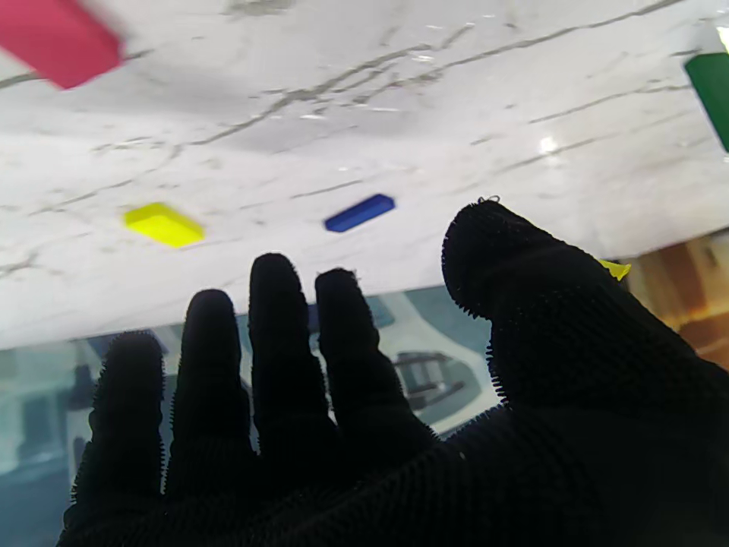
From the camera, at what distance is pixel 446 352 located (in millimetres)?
836

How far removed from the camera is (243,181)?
0.572ft

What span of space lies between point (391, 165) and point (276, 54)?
0.090 m

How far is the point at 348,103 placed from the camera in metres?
0.144

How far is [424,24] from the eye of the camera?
0.121 m

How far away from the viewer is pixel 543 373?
63 mm

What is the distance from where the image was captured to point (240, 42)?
0.108 metres

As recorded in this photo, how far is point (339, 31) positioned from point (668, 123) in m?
0.206

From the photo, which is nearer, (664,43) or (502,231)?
(502,231)

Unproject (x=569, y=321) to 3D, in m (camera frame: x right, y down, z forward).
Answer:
(0.030, 0.007, 0.064)

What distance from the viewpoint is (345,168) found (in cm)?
18.6

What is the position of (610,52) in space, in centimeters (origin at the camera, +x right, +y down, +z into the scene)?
(8.9, -8.0, 15.7)

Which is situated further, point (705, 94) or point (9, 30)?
point (705, 94)

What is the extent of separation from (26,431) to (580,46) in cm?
63.9

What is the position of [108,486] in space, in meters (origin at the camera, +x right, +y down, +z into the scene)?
(-0.064, 0.053, 0.097)

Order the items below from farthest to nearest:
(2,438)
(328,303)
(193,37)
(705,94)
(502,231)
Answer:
1. (2,438)
2. (705,94)
3. (328,303)
4. (193,37)
5. (502,231)

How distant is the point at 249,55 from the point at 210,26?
13 mm

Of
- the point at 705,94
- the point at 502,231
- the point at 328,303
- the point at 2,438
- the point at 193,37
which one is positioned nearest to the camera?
the point at 502,231

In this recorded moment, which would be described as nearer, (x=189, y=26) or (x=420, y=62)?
(x=189, y=26)

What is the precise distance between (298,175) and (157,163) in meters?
0.059

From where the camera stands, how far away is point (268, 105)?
13.3 centimetres

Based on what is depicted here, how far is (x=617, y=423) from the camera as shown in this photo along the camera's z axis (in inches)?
2.10

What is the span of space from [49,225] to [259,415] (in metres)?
0.132
